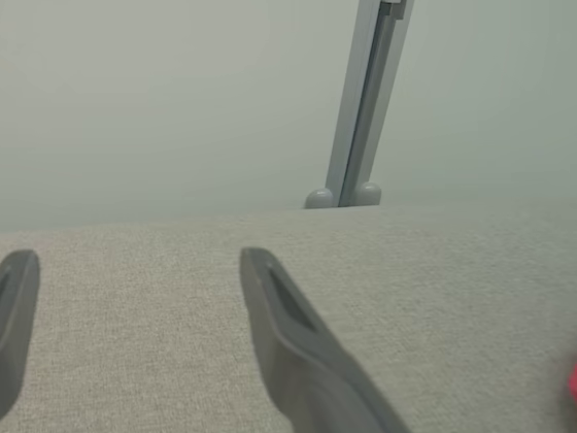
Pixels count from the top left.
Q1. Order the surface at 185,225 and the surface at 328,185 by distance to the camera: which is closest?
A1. the surface at 185,225

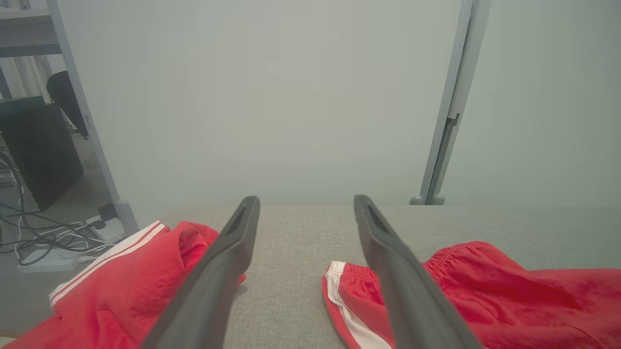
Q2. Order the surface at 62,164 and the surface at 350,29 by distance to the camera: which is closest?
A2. the surface at 350,29

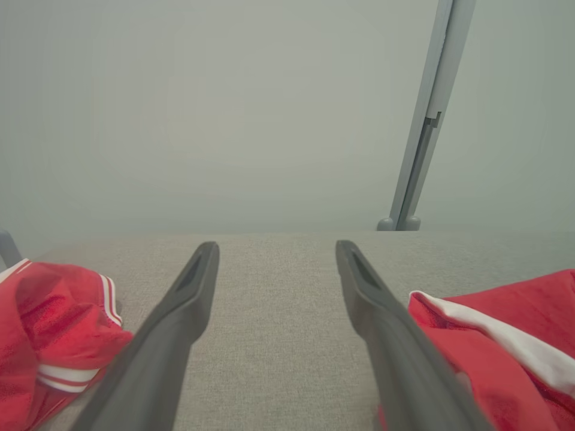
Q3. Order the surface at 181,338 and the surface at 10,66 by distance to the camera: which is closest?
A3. the surface at 181,338

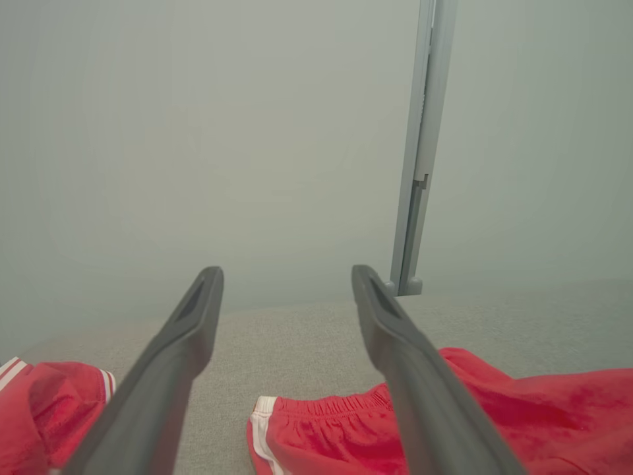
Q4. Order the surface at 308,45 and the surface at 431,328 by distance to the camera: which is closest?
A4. the surface at 431,328

